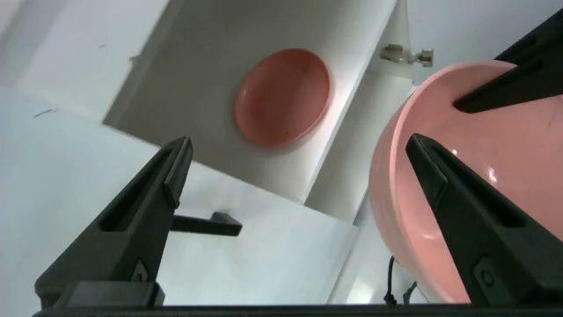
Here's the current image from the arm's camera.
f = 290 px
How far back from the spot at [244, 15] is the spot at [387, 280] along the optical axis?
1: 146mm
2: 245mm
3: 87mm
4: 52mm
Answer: 3
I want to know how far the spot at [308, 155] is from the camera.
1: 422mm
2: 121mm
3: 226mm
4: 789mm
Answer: 1
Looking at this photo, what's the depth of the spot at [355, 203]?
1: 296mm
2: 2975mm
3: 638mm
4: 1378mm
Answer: 3
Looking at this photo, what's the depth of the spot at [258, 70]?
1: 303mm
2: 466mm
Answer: 2
